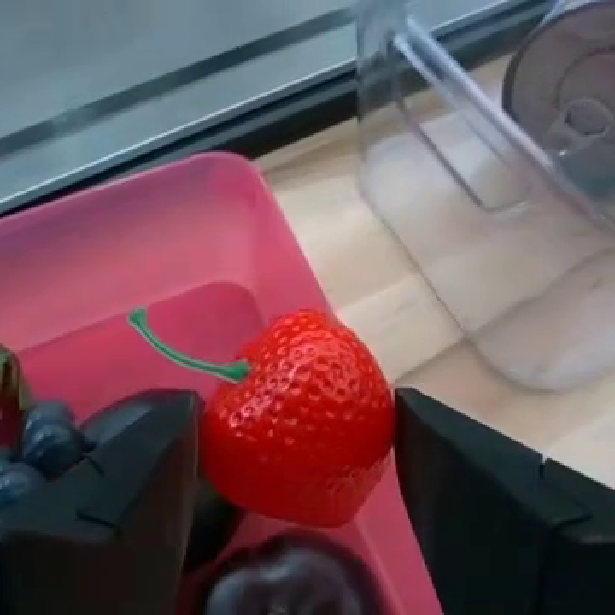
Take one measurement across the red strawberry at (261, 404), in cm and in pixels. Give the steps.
True span ≈ 3.3 cm
Endpoints: (261, 332), (261, 513)
Span in pixels = 513 - 332 = 181 px
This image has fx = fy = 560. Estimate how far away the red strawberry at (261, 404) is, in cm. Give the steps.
Depth = focal length × true span / span in pixels = 560 × 3.3 / 181 = 10.2 cm
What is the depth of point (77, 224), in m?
0.202
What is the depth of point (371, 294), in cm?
24.3
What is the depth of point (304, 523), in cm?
10.0
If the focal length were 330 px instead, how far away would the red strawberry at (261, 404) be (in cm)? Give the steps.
Depth = focal length × true span / span in pixels = 330 × 3.3 / 181 = 6.0 cm
